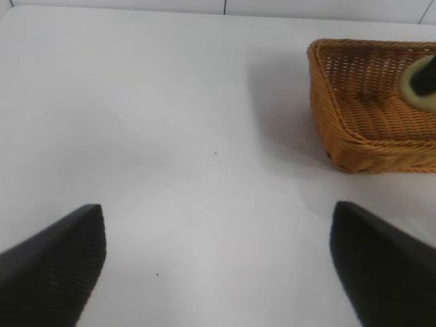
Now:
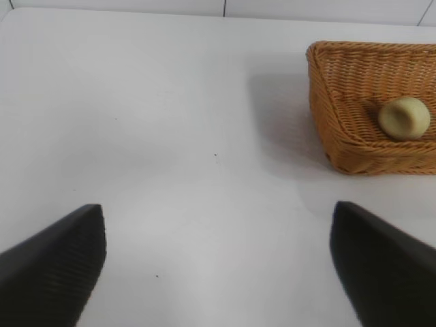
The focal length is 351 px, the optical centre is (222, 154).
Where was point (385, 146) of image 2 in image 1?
[386, 144]
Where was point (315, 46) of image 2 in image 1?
[316, 44]
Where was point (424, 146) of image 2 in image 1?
[425, 145]
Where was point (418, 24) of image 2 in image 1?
[419, 23]
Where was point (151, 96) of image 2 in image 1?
[151, 94]
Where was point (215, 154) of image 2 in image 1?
[216, 153]
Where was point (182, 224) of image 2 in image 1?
[182, 222]
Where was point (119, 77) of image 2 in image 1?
[119, 75]
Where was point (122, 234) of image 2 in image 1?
[122, 232]
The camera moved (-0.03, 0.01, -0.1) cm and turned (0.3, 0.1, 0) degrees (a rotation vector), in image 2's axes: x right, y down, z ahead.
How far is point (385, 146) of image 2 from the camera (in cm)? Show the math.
Match in image 1: (386, 144)
Lens distortion: small
With the camera's turn undone = (386, 144) rotated by (-0.3, -0.1, 0) degrees = (385, 146)
Parallax in x = 385 - 385 = 0 px, too small to triangulate
Depth ≈ 36.3 cm
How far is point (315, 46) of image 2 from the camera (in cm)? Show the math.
Match in image 1: (316, 44)
Lens distortion: small
With the camera's turn undone = (316, 44) rotated by (-0.3, -0.1, 0) degrees = (315, 46)
Parallax in x = 315 - 315 = 0 px, too small to triangulate
Depth ≈ 47.6 cm
